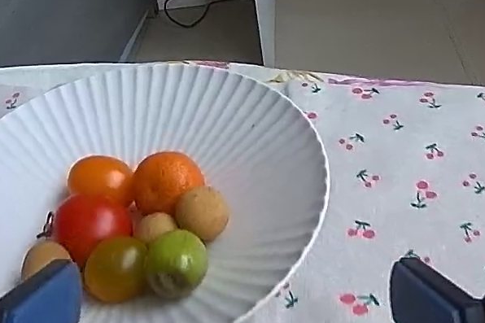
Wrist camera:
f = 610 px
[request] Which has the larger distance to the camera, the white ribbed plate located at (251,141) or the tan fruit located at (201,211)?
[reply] The white ribbed plate
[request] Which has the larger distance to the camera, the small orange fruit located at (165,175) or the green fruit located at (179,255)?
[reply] The small orange fruit
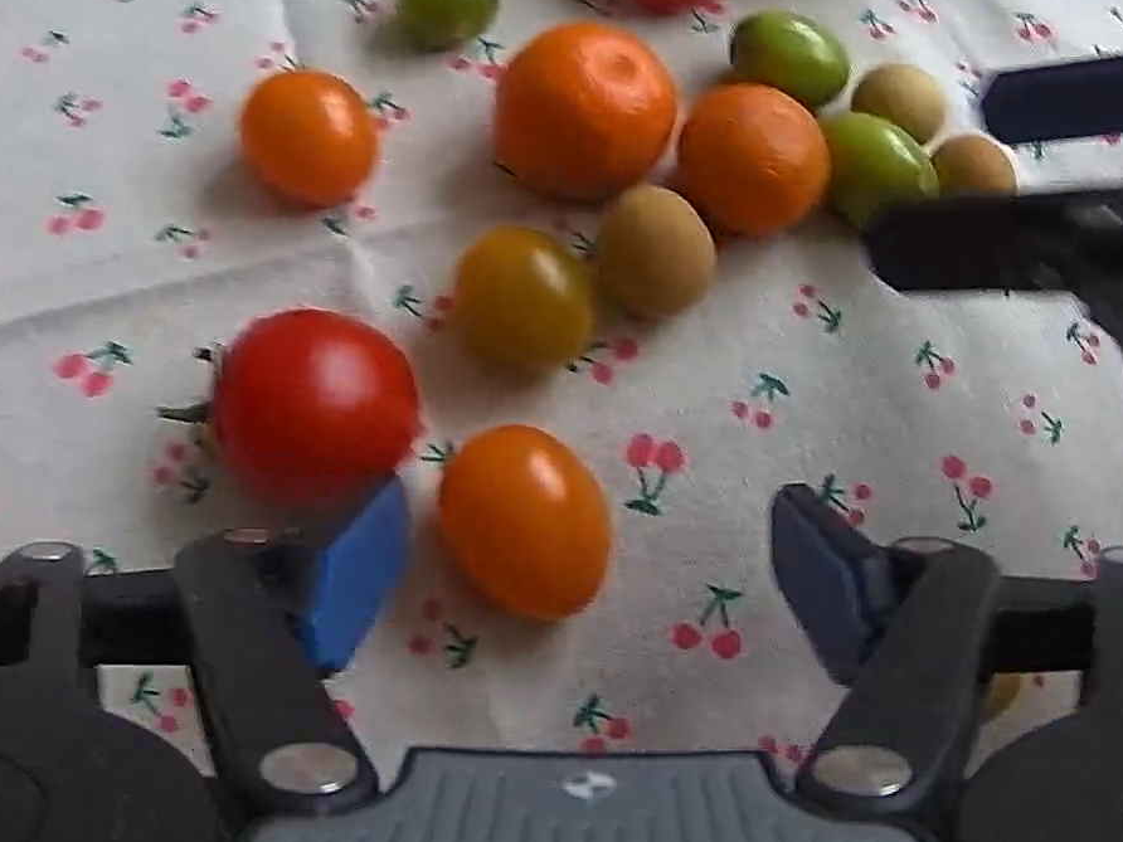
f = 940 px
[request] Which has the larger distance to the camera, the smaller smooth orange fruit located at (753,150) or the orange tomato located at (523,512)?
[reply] The smaller smooth orange fruit
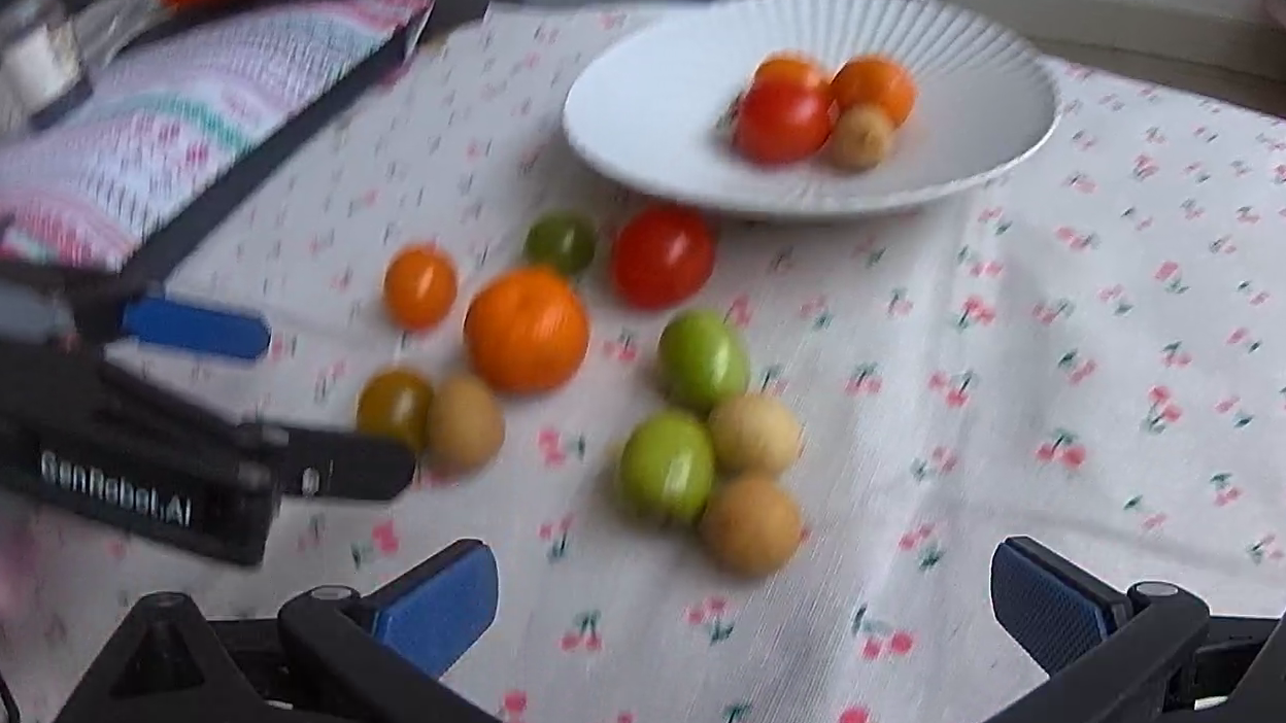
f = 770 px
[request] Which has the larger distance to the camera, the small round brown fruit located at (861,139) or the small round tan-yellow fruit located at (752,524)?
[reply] The small round brown fruit
